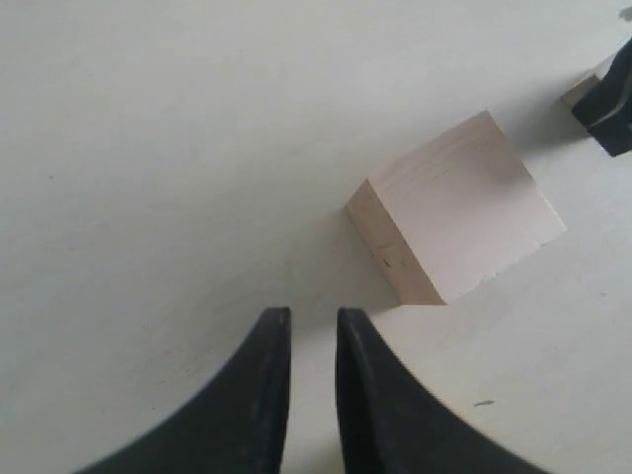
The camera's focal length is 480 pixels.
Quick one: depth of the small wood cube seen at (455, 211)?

That's 10.1 inches.

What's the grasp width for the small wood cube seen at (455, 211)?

Maybe 4.0 inches.

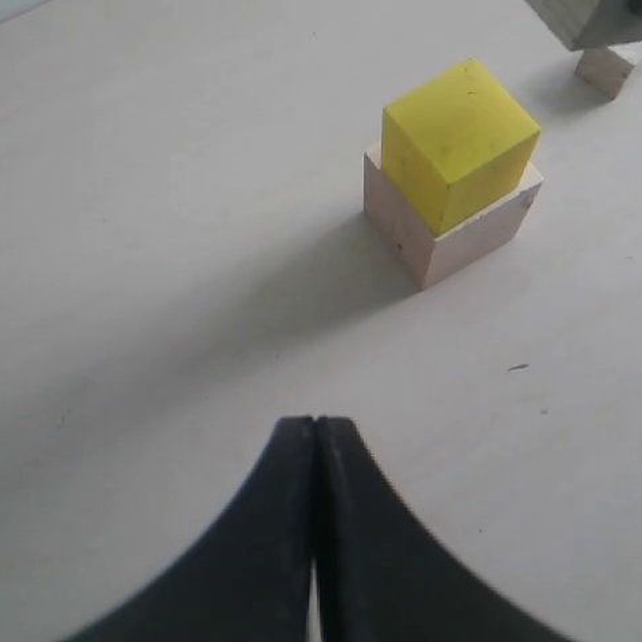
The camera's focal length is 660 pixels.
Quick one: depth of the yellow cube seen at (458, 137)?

That's 13.7 inches.

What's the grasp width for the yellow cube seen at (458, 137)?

Maybe 3.2 inches.

